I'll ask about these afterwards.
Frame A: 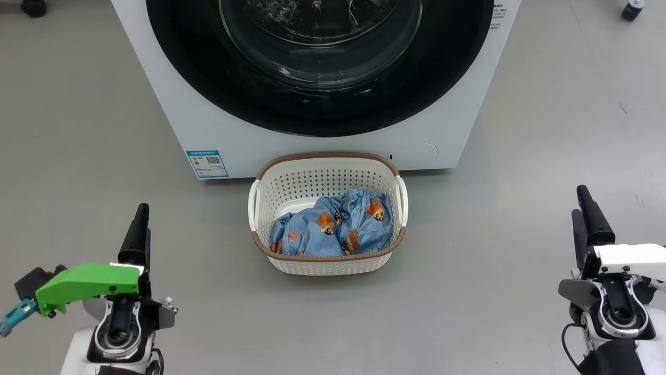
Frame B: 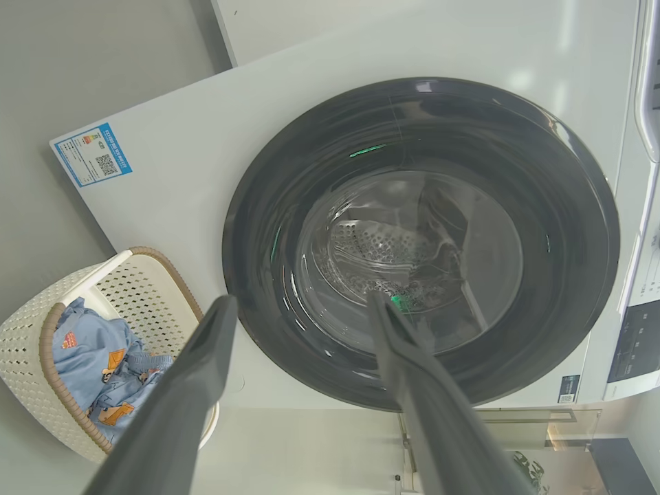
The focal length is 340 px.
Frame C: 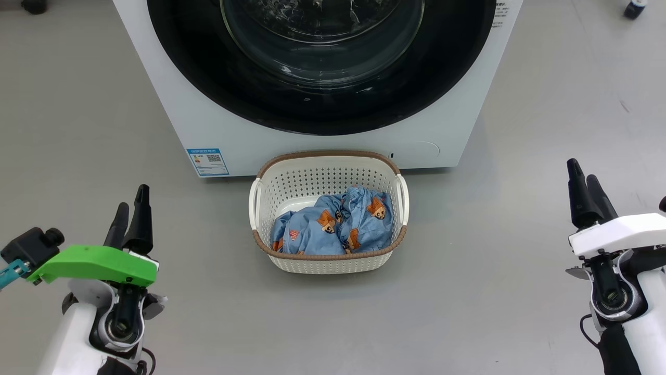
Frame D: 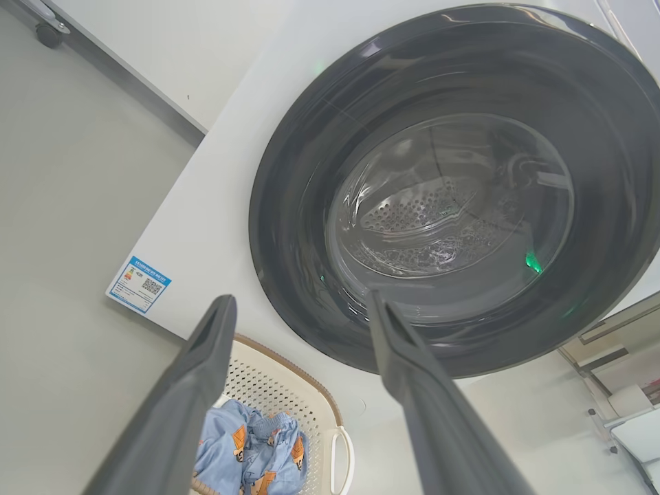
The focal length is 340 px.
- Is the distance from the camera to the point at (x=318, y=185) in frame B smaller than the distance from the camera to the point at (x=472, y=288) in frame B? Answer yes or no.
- yes
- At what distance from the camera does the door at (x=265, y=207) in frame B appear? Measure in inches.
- ~16.2 inches
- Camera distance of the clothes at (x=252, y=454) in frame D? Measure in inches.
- ~19.0 inches
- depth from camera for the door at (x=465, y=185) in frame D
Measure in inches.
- ~18.1 inches
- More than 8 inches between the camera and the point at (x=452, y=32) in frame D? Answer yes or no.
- yes
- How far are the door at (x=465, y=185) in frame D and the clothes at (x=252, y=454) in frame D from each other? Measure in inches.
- ~19.1 inches
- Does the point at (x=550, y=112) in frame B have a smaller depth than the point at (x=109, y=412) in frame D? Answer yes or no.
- yes
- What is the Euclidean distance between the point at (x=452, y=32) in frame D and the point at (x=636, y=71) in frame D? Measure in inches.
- ~6.7 inches
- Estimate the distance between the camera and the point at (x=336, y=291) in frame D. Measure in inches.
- ~18.7 inches
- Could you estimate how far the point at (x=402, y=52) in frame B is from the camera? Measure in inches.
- ~13.2 inches
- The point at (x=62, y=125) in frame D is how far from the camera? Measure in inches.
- ~27.0 inches
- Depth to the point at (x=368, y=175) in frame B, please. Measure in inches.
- ~16.6 inches
